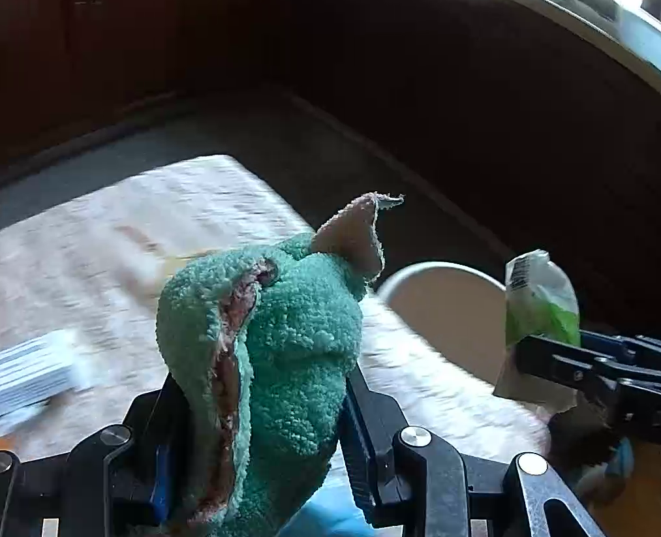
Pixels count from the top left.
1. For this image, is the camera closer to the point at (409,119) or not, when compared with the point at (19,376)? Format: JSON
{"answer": false}
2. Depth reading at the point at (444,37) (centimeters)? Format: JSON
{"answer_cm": 105.9}
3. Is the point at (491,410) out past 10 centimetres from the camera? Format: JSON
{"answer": true}
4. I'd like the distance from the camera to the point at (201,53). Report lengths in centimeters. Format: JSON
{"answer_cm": 128.7}
